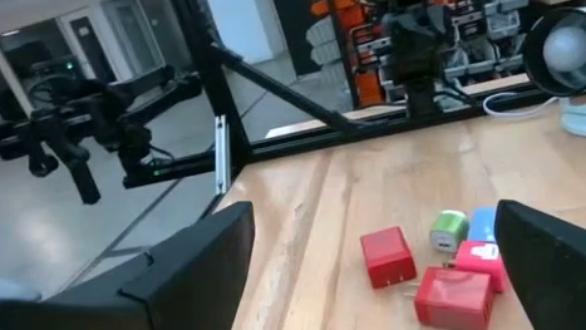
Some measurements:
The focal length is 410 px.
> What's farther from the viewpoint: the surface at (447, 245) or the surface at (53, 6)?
The surface at (53, 6).
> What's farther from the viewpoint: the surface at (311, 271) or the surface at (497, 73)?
The surface at (497, 73).
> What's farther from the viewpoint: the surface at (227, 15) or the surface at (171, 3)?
The surface at (227, 15).
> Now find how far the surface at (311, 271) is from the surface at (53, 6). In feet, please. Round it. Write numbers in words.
Eighteen feet.
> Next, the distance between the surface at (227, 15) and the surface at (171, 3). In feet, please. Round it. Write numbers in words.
Sixteen feet.
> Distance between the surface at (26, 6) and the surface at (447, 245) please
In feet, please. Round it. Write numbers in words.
Nineteen feet.
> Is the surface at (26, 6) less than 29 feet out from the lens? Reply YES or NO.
YES.
